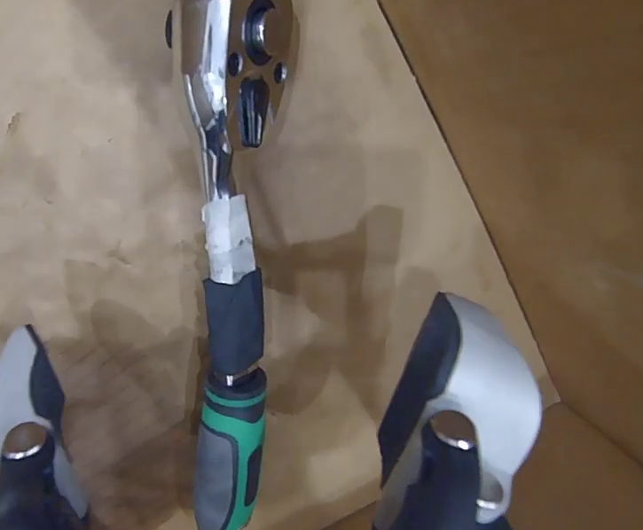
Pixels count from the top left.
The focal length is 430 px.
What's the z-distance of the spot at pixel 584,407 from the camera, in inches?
7.1 inches

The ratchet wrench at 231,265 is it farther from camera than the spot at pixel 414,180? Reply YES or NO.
NO

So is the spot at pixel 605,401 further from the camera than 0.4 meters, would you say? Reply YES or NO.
NO

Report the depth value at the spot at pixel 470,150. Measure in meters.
0.142 meters

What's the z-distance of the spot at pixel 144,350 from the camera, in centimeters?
15.4 centimeters

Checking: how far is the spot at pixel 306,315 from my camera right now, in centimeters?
16.3 centimeters

